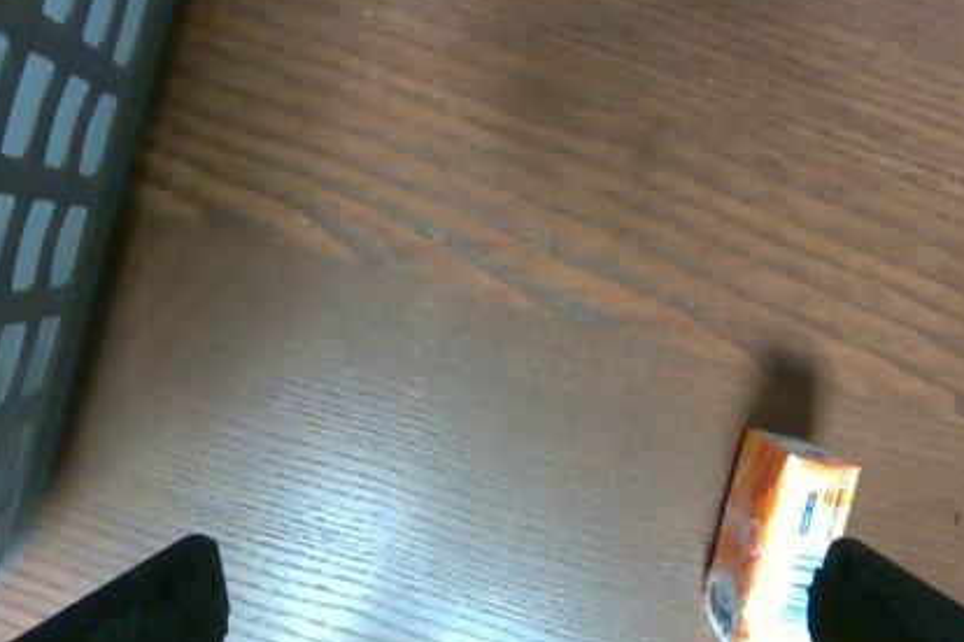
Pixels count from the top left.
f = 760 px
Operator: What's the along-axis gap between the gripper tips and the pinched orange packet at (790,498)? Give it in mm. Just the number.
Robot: 122
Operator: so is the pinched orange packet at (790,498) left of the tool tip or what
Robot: no
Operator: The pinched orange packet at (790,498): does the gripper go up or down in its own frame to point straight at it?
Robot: down
